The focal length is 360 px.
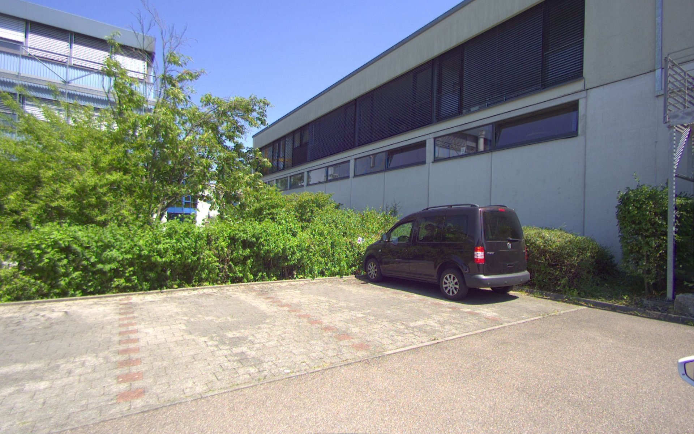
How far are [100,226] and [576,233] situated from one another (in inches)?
406

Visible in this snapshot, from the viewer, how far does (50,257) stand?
6571 millimetres

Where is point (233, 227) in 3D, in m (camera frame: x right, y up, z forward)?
(-2.80, -0.19, 8.56)

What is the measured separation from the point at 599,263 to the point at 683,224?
177 cm

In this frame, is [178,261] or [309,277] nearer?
[178,261]

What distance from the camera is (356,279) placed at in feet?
29.9

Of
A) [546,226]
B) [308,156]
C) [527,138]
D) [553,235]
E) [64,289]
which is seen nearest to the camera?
[64,289]

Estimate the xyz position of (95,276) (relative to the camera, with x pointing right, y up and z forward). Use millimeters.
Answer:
(-5011, -1088, 7029)

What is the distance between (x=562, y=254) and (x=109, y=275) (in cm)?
946

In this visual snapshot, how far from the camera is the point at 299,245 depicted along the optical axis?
364 inches

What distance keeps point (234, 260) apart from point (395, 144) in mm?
9680

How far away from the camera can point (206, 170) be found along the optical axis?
1042 centimetres

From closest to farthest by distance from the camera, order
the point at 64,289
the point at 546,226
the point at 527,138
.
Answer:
the point at 64,289 < the point at 546,226 < the point at 527,138

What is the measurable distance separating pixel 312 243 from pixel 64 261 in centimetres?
537

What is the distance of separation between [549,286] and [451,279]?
2.32 m

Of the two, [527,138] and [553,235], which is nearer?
[553,235]

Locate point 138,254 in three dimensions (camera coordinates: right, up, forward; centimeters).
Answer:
(-433, -69, 730)

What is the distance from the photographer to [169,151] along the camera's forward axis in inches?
321

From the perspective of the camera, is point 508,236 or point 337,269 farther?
point 337,269

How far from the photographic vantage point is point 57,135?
8144 mm

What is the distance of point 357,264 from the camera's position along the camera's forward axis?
34.1ft

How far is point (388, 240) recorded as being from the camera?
8.91 meters

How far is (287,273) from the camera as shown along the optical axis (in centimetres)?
930
